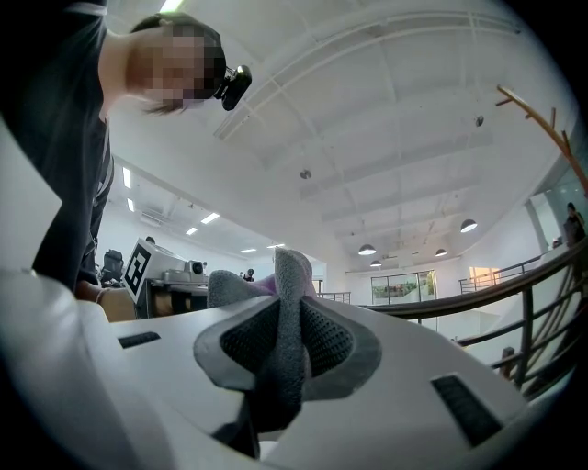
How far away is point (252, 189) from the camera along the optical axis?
2.73 m

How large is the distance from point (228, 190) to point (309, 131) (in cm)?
182.8

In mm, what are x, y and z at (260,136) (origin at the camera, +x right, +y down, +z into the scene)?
(-570, -1792, 2341)

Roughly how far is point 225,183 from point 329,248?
4.62 metres

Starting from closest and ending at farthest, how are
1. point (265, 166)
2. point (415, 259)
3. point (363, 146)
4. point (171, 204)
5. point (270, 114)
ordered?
point (270, 114) < point (363, 146) < point (265, 166) < point (171, 204) < point (415, 259)

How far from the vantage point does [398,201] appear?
3.66 m

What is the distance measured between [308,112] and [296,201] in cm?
234.0

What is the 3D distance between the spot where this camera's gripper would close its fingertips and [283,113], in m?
2.72

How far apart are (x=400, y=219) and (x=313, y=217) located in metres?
3.40

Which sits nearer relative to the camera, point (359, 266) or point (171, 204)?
point (171, 204)

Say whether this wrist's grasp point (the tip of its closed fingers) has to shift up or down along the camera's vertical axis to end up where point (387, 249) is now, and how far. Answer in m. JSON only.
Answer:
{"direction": "down", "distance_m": 0.872}

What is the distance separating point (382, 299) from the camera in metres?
5.71

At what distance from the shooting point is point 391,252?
18.243ft

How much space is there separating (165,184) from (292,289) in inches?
93.61

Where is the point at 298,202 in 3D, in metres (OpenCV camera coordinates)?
(0.227, -0.806, 4.015)

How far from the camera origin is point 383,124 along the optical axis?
1.89 m

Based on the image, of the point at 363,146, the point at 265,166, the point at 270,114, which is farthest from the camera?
the point at 265,166

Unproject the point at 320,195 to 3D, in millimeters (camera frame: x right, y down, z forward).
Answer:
(884, -1009, 4014)

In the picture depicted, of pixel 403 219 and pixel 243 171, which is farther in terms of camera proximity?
pixel 403 219

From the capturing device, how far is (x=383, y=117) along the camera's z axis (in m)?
1.76

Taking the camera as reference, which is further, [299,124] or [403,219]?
[403,219]

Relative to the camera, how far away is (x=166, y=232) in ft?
17.17

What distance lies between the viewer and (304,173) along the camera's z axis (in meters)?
2.23

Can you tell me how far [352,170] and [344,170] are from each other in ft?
0.59

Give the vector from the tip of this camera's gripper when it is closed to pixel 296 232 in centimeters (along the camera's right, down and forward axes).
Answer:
(17.3, 2.6, 379.4)

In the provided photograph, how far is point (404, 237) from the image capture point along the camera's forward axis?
208.34 inches

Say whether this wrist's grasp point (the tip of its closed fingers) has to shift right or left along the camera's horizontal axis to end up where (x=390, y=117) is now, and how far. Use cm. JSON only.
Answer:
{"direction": "right", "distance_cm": 176.2}
